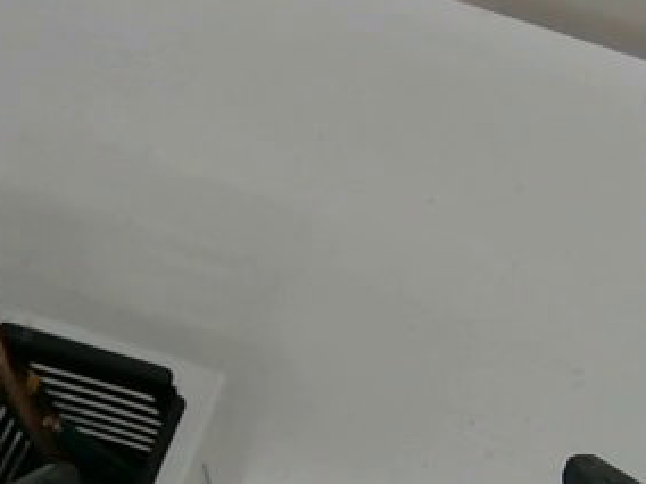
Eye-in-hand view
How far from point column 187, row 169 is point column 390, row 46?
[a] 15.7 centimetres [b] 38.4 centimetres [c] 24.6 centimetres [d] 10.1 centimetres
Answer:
[a] 15.7 centimetres
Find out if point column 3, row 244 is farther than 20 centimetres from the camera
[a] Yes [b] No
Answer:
[a] Yes
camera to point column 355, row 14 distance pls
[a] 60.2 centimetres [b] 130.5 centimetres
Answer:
[a] 60.2 centimetres
